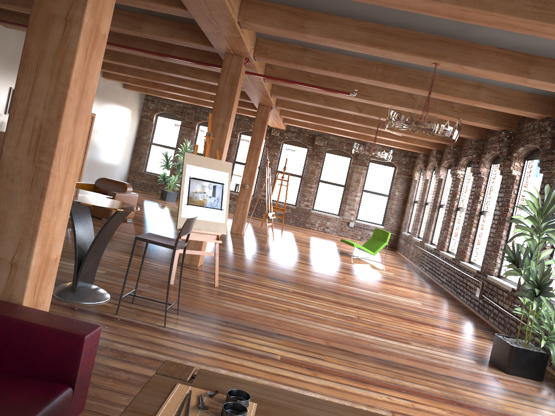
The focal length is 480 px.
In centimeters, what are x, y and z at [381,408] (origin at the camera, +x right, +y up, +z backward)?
(78, -166, -358)

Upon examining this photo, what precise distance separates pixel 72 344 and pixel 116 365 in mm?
1199

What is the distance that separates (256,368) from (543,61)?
170 inches

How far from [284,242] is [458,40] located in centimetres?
737

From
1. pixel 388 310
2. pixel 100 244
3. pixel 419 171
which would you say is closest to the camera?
pixel 100 244

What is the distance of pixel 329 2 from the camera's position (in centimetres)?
497

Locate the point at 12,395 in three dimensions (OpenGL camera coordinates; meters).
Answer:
(-1.12, -0.89, -2.02)

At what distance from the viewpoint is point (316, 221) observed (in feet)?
52.4

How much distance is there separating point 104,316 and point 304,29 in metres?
3.57

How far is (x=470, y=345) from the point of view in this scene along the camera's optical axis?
5.91 metres

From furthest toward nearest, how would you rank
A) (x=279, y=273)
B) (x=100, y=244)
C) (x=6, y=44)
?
(x=6, y=44), (x=279, y=273), (x=100, y=244)

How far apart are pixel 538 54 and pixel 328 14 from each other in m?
2.29

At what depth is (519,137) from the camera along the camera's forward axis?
25.6 feet

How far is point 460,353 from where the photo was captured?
216 inches

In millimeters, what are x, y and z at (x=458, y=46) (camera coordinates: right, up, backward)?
(1961, 1504, -5192)

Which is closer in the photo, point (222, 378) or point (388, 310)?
point (222, 378)

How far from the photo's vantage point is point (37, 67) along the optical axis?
8.12ft

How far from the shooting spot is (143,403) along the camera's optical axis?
1838mm

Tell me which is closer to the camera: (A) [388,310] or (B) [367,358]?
(B) [367,358]

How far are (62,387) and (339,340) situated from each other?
3.30 meters

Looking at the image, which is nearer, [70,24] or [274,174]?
[70,24]

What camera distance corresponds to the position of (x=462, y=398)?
13.5ft

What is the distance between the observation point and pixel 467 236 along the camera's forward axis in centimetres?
943
